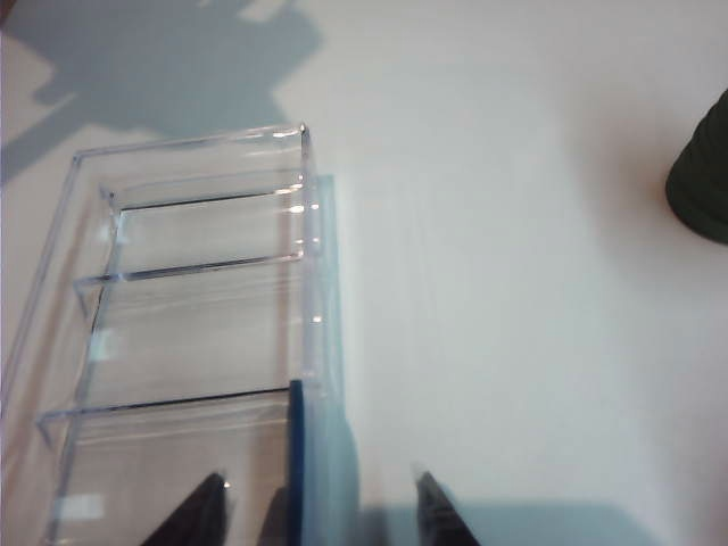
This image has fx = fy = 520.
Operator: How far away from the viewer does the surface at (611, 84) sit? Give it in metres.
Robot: 0.194 metres
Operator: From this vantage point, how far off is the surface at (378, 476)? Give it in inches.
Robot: 5.0 inches
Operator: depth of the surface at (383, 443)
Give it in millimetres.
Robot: 131 millimetres
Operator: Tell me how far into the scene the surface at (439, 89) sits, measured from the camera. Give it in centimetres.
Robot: 20.2 centimetres
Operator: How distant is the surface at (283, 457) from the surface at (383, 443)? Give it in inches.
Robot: 1.0 inches
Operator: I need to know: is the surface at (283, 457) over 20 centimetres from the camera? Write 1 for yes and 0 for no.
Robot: 0
